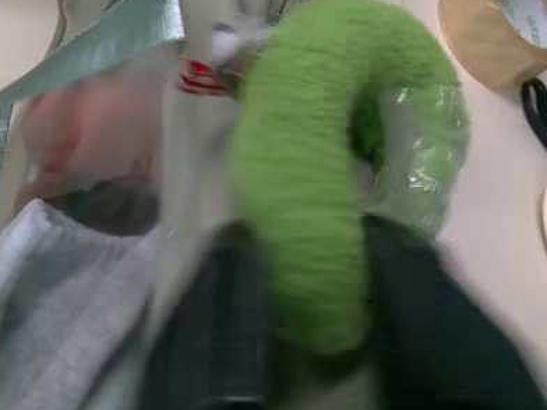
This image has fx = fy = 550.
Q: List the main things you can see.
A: Fuzzy green curved item, tape roll, grey cloth, clear plastic packaging, dark gripper fingers
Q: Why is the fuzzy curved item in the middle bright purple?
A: It isn't purple; the fuzzy curved item is bright green.
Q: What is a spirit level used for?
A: A spirit level is used to check whether a surface is perfectly horizontal or vertical.
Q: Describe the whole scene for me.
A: A fuzzy, bright green curved item is in the middle, between two dark gripper fingers. Grey cloth and plastic packaging are on the left, and a roll of brown tape is at the upper right on a pale surface. Parts of the picture are blurry.
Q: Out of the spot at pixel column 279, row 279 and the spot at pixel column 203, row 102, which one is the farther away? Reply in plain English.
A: The farther one is the spot at pixel column 203, row 102.
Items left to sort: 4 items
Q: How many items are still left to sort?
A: 4 items
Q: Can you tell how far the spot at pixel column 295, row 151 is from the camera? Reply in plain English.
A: Roughly 8.9 cm.
